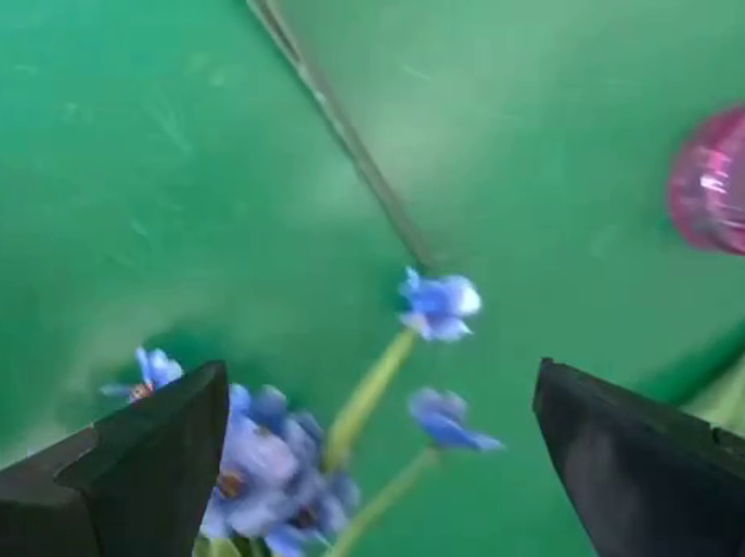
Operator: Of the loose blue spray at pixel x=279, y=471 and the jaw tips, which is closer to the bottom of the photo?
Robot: the loose blue spray at pixel x=279, y=471
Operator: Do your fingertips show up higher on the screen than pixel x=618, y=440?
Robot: yes
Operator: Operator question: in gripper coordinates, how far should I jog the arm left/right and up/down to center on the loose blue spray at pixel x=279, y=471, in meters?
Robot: 0.027 left, 0.043 down
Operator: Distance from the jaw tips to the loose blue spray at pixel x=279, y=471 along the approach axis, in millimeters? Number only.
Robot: 25
